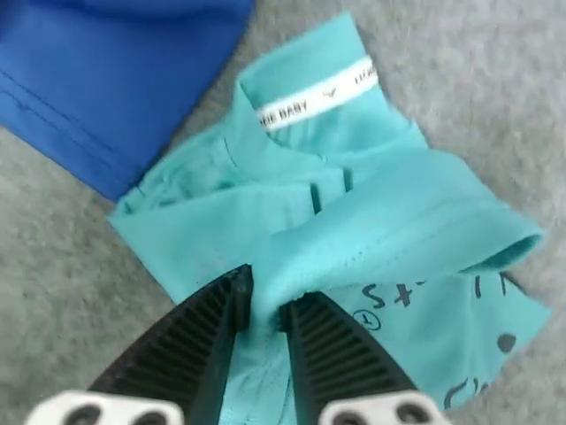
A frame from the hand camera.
measured depth of the point at x=149, y=255 = 15.4cm
the point at x=460, y=87 camera range = 18.4cm
depth to the point at x=406, y=31 = 17.8cm
the point at x=63, y=283 camera range = 17.9cm
straight-line distance the point at x=251, y=279 to the point at x=149, y=255 = 5.0cm
depth of the point at x=220, y=135 = 16.4cm
